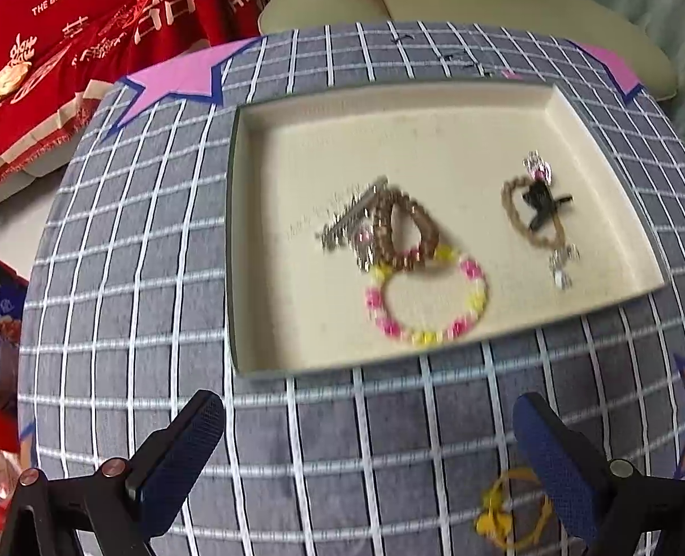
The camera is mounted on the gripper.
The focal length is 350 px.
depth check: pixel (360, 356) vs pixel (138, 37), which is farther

pixel (138, 37)

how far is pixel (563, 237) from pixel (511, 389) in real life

approximately 11.7 cm

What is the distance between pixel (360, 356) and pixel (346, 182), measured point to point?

approximately 12.4 cm

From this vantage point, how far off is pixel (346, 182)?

approximately 24.4 cm

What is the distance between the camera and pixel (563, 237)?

approximately 21.4 cm

